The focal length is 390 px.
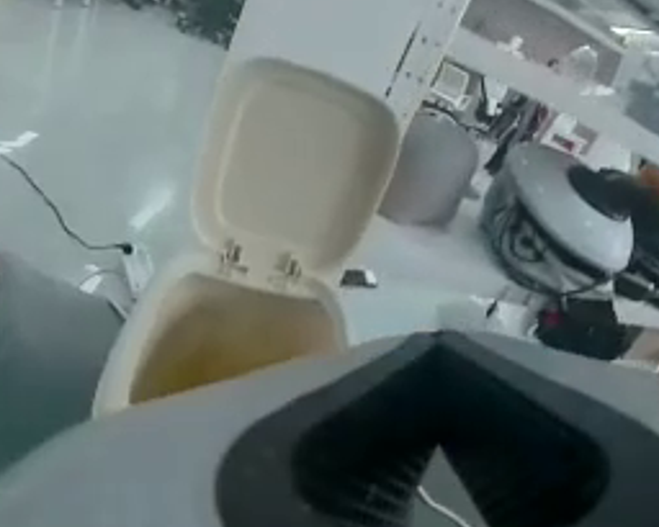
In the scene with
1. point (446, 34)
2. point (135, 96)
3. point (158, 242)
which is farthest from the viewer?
point (135, 96)

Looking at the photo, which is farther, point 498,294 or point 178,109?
point 178,109

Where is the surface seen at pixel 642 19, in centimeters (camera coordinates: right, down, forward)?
(106.1, -79.4, 86.9)

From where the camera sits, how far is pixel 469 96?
476.4cm

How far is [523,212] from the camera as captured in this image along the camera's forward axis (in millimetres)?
817

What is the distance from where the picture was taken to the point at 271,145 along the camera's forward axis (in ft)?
1.241

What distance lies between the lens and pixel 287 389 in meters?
0.092

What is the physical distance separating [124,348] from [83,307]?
57.7 cm

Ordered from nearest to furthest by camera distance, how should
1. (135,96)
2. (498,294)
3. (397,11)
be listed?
(397,11)
(498,294)
(135,96)

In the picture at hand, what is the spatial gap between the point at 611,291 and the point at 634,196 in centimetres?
38.0

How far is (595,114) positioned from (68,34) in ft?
12.351

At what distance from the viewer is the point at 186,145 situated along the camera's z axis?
2.172 meters

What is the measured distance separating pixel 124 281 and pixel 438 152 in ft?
3.626

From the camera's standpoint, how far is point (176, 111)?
2.425 metres

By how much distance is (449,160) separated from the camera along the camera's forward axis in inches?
30.83

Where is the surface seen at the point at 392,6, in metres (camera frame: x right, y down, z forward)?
(0.068, -0.318, 0.410)

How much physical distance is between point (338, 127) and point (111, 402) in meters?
0.299

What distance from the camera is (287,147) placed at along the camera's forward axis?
1.244 ft

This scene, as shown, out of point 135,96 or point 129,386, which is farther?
point 135,96

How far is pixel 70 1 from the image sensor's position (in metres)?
3.332

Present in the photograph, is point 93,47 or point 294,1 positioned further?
point 93,47

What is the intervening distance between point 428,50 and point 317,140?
0.297 m

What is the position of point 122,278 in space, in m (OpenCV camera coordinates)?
(-0.693, 0.075, 1.321)
